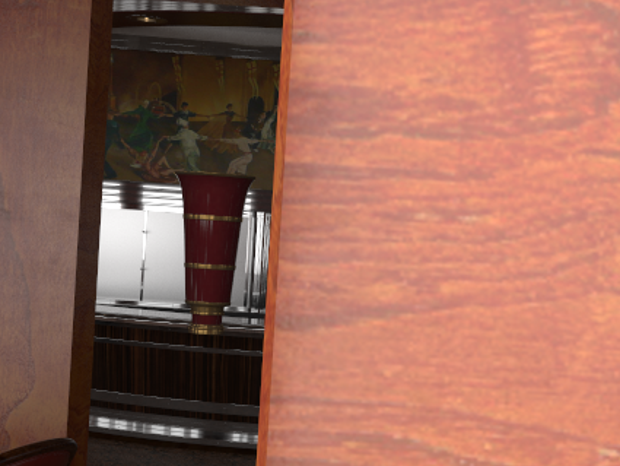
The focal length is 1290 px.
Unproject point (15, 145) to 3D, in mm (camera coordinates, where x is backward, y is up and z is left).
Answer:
(-3818, 253, 852)

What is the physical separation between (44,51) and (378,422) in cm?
274

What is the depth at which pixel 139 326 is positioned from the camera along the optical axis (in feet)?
35.1

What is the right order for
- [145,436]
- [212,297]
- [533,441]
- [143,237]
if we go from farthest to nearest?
[143,237]
[145,436]
[212,297]
[533,441]

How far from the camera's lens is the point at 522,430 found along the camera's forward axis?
1.30 metres

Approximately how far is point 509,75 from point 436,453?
0.39 m

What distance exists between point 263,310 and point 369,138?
12.1 m

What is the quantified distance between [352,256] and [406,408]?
16 centimetres

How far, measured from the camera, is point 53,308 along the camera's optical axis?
3.80m

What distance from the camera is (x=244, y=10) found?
1062 centimetres

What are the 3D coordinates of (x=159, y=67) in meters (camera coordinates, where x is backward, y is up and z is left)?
(-13.28, 1.67, 1.51)

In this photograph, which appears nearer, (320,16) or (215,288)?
(320,16)

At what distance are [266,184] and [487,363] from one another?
475 inches

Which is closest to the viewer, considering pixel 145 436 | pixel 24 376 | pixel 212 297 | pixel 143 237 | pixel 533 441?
pixel 533 441

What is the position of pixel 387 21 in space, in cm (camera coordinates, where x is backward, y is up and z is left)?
(-130, 21, -8)

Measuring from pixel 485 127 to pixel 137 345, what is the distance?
9.62 m

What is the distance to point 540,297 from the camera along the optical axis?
1300mm

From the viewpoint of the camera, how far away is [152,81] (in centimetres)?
1327

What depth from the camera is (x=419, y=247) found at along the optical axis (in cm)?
130

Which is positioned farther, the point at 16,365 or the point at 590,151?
the point at 16,365

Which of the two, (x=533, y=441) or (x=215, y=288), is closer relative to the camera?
(x=533, y=441)

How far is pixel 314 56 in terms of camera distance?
1.30 meters

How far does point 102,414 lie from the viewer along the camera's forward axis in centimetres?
1099
